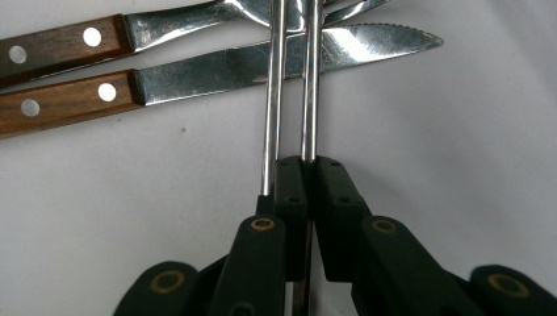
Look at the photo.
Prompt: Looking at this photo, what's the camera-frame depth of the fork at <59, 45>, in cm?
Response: 9.5 centimetres

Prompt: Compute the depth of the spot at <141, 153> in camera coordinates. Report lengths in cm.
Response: 11.0 centimetres

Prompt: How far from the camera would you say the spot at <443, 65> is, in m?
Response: 0.101 metres

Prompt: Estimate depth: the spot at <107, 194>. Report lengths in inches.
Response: 4.4 inches

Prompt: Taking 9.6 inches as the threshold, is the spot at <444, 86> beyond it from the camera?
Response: no

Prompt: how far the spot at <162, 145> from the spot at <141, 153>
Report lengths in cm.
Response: 0.9 centimetres

